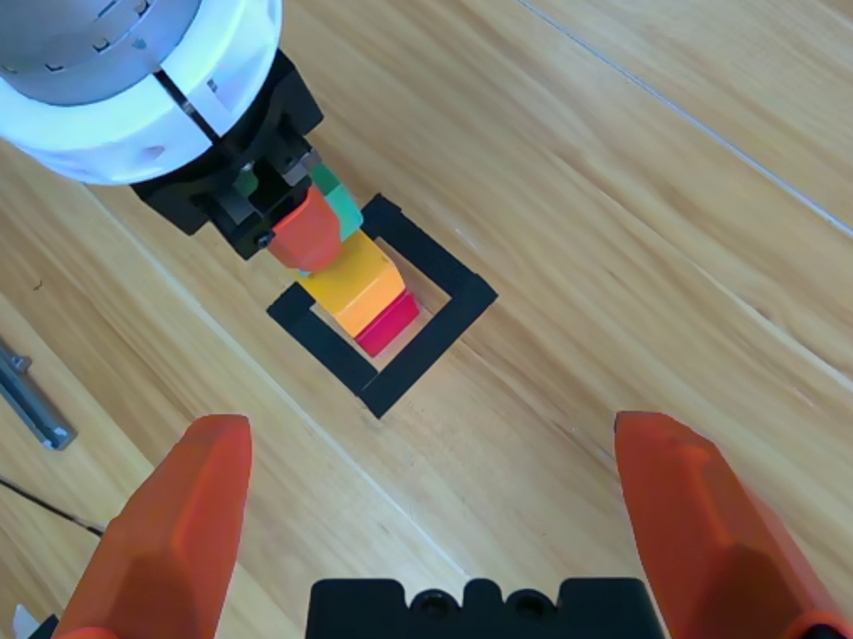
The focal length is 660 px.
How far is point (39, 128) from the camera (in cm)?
16.6
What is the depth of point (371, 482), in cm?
38.4
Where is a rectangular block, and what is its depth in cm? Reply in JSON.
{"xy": [361, 284], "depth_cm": 32.0}
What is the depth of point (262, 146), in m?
0.215
